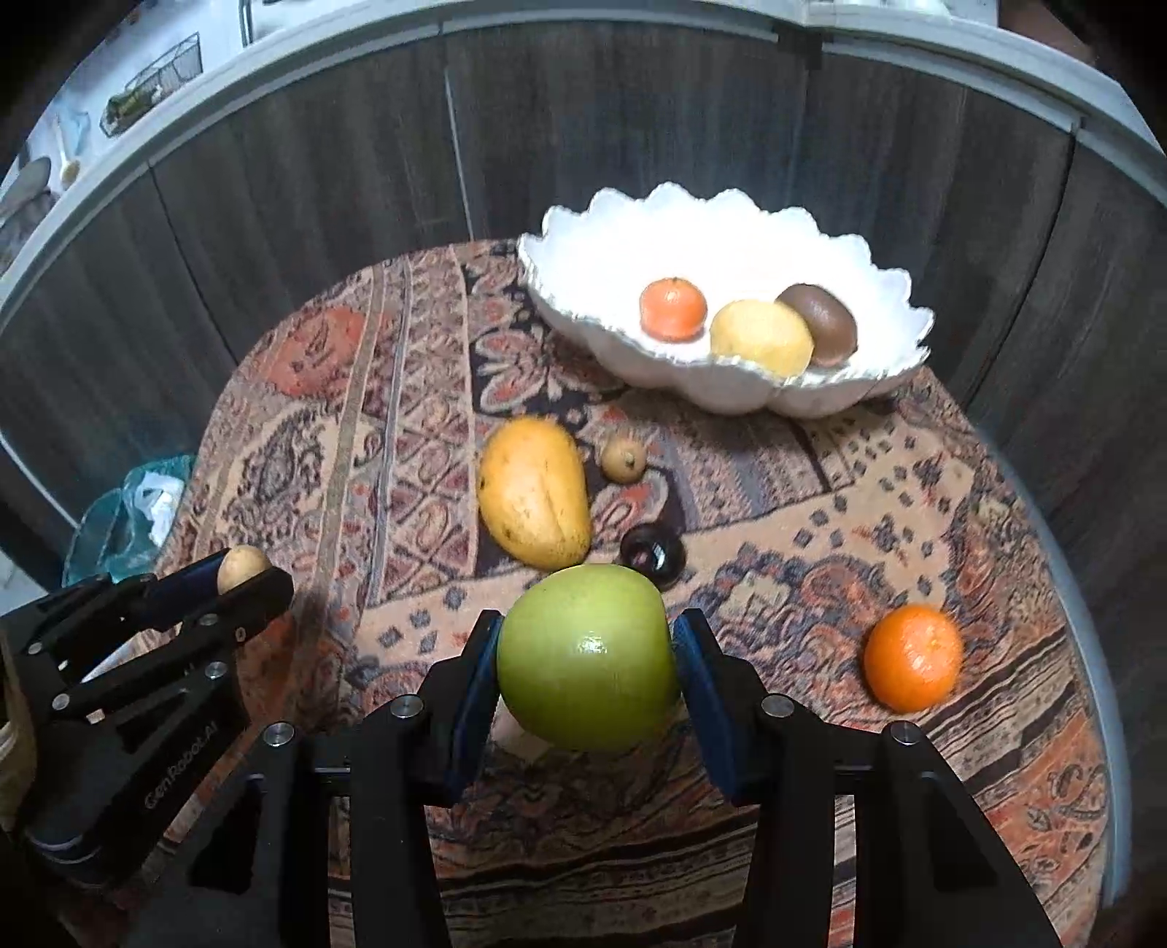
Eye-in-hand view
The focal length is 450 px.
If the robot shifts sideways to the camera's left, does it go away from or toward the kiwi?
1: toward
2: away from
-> 2: away from
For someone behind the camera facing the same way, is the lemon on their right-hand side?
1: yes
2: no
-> 1: yes
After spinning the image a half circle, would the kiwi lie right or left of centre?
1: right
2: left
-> 2: left
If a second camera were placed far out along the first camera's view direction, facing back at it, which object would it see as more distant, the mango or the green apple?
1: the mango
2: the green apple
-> 2: the green apple
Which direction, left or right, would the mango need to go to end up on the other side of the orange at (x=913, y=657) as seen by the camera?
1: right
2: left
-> 1: right
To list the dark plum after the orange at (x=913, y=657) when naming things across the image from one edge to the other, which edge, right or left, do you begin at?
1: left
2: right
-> 2: right
